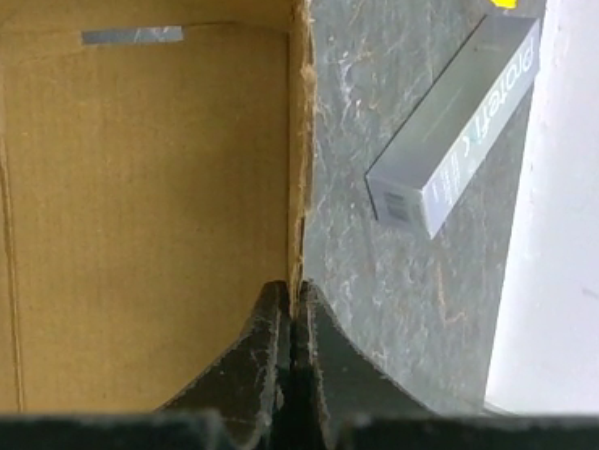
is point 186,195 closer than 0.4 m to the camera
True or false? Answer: true
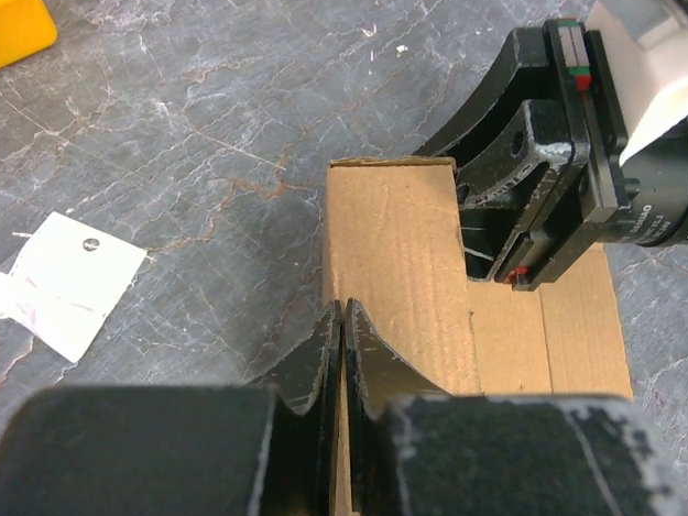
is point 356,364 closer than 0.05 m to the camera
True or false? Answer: false
